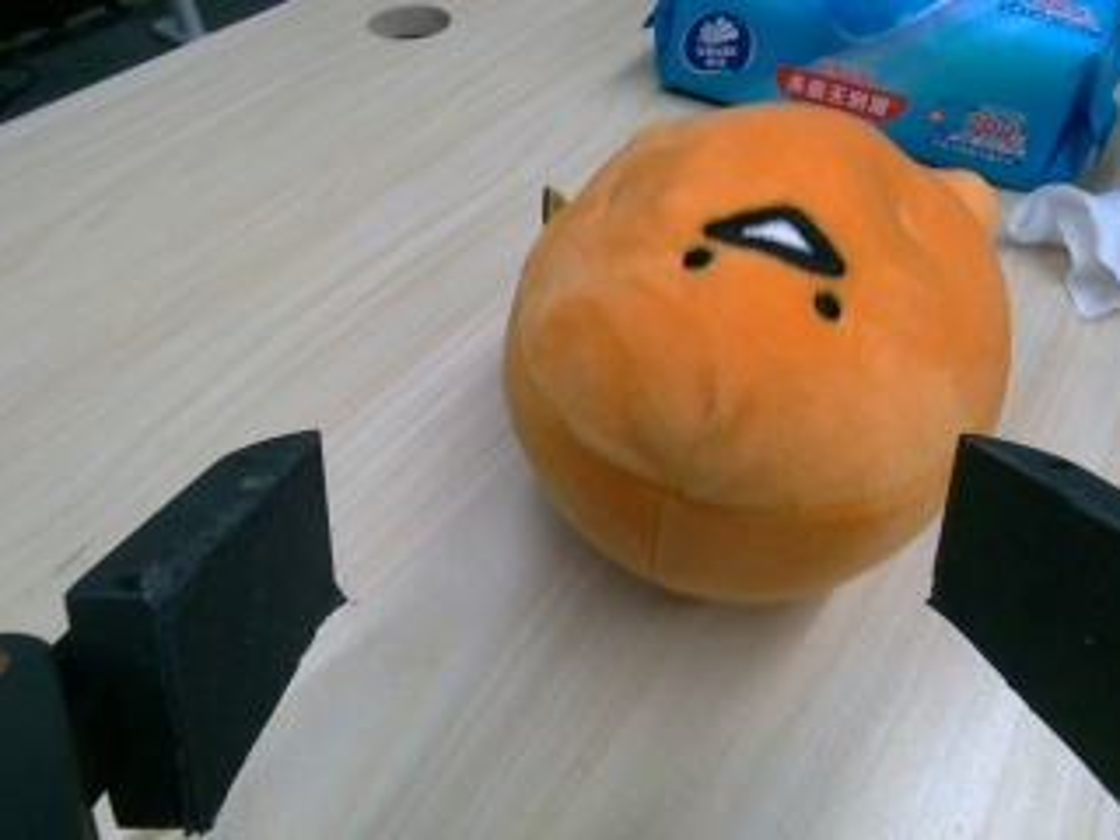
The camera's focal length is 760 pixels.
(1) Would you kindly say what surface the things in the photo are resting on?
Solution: A light wood-grain tabletop
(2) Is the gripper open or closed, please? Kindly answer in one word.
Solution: Open
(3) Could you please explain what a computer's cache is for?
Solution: A cache keeps frequently used data close at hand so the computer can get to it faster.
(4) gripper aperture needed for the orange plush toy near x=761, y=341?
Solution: Approximately 112 mm
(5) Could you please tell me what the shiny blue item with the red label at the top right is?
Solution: A pack of wipes
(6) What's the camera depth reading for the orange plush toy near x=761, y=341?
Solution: Approximately 141 mm
